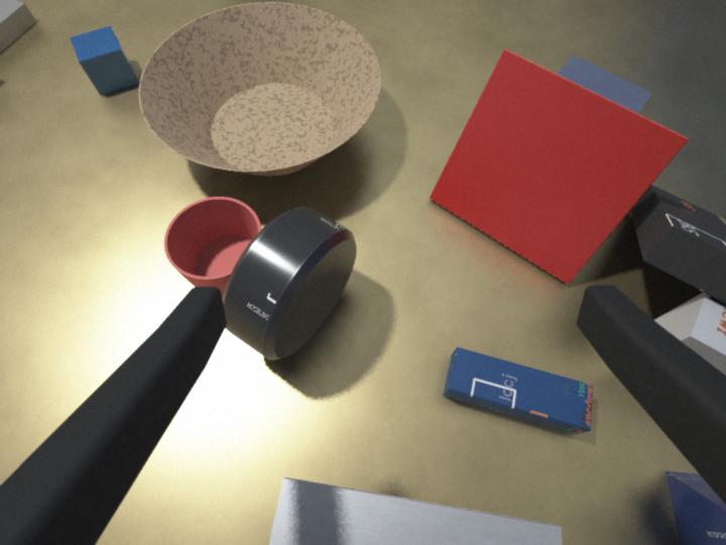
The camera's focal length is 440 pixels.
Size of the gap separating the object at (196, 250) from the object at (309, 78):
1.7 centimetres
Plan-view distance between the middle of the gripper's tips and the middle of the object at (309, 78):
22.9 centimetres
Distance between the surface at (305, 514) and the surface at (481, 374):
13.2 centimetres
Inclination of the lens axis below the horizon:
64 degrees
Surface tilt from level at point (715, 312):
0 degrees
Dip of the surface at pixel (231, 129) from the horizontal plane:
0 degrees
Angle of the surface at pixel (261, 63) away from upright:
36 degrees
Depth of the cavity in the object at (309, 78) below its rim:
4.8 centimetres
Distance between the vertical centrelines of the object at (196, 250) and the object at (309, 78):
12.9 centimetres
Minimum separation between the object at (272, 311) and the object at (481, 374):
7.9 centimetres
